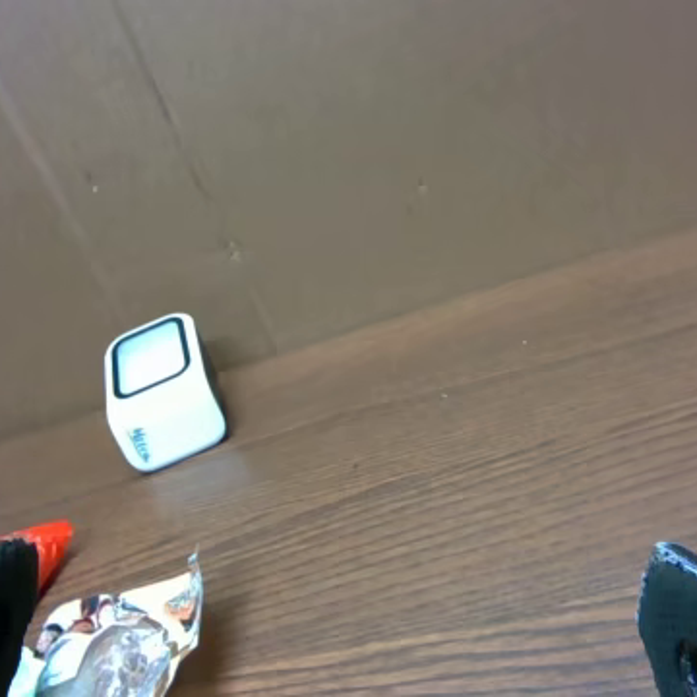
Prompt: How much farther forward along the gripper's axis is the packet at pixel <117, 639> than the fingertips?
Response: Around 16.2 centimetres

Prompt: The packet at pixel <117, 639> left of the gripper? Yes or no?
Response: Yes

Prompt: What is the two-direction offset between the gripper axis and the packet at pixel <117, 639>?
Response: 11.5 centimetres left, 20.5 centimetres down

